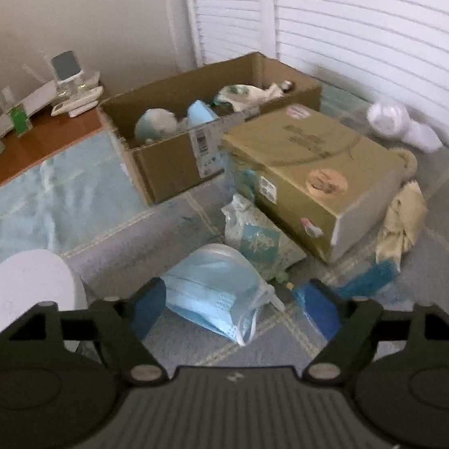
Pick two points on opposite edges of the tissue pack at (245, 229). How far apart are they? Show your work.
Actual span ≈ 7.3 cm
Opposite edges: (222, 207), (287, 268)
Span in pixels = √((287 - 222)² + (268 - 207)²) = 89 px
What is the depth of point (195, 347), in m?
0.193
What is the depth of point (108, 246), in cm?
26.1
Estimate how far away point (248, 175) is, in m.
0.256
